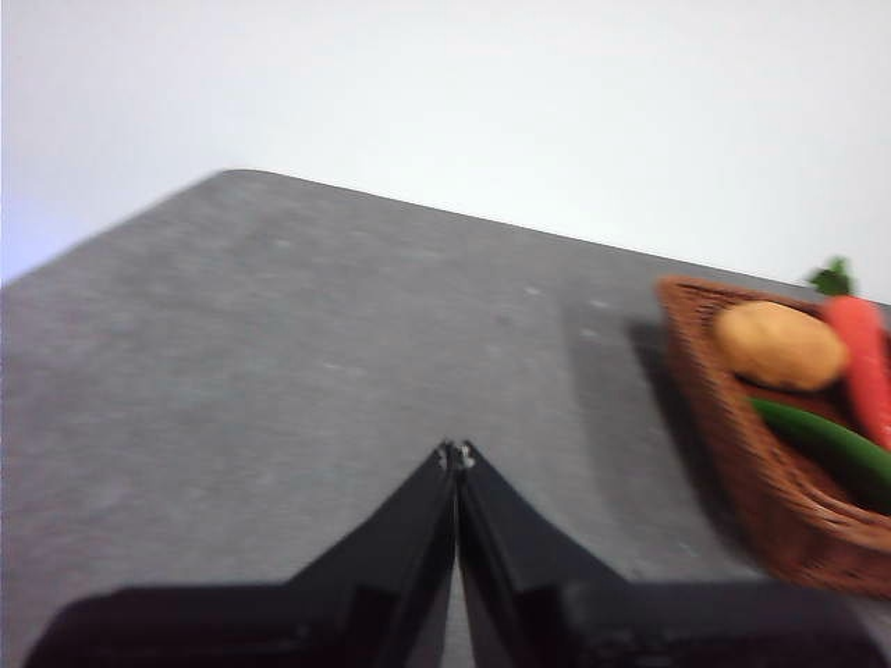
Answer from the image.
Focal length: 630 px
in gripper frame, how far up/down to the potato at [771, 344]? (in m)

0.095 down

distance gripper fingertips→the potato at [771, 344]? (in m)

0.397

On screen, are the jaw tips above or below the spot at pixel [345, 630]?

above

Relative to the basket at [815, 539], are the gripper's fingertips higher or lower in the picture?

higher

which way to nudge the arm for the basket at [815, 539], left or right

right

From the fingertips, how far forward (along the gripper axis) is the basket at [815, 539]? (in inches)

4.7

